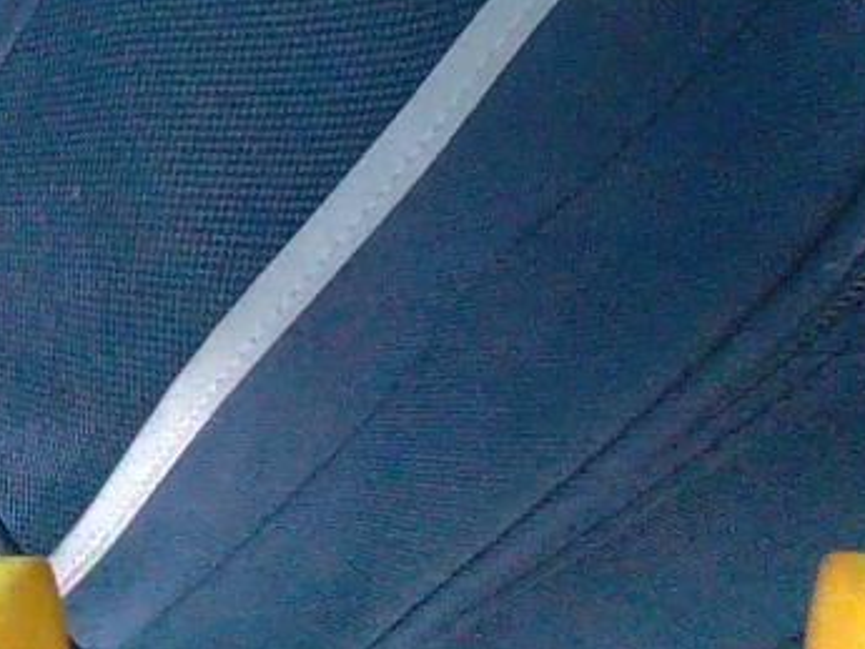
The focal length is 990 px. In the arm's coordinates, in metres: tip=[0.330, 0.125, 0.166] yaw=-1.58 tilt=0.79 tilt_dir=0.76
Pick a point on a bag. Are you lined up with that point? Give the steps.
Bag: at (580, 156)
Spot straight below the gripper: (692, 498)
Offset right in the picture ≈ -0.007 m
Offset up in the picture ≈ 0.050 m
Picture right, in the arm's axes = (cos(yaw), sin(yaw)) = (cos(-1.58), sin(-1.58)) = (-0.009, -1.000)
Picture up, in the arm's axes = (-sin(yaw), cos(yaw)) = (1.000, -0.009)
Move = offset right · picture right + offset up · picture up = -0.007 · (-0.009, -1.000) + 0.050 · (1.000, -0.009) = (0.050, 0.007) m
Goal = tip + move = (0.330, 0.125) + (0.050, 0.007) = (0.380, 0.132) m
Length of the move = √(0.050² + 0.007²) = 0.050 m
Lined up (within 0.02 m)? 0.050 ≥ 0.02, so no
